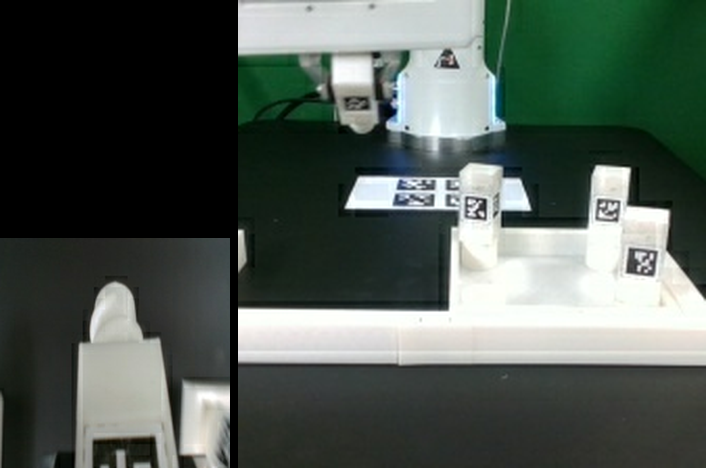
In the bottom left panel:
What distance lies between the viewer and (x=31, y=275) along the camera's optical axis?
0.734 ft

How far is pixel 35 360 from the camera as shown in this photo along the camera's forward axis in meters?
0.227

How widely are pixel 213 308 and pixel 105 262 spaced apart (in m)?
0.118

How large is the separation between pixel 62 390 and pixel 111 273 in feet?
0.280

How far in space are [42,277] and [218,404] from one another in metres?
0.199

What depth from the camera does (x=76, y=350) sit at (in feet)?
0.755

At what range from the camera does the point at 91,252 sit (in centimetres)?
22.8

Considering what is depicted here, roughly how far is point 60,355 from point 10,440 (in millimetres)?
72

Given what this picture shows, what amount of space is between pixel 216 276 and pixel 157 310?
6.5 cm

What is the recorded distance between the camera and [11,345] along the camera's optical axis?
0.225m

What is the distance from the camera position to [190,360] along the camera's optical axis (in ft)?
0.784

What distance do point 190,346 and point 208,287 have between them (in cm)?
4.0

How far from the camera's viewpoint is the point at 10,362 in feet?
0.739

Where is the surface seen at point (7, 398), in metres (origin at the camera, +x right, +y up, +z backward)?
(-0.111, -0.027, -0.226)

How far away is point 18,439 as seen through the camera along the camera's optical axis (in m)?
0.228

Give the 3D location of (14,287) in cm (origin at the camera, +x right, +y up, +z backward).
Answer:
(-10.2, 3.7, -22.3)

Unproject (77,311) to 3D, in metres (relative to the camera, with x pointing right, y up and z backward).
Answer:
(-0.039, 0.024, -0.228)

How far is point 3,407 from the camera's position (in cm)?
22.6
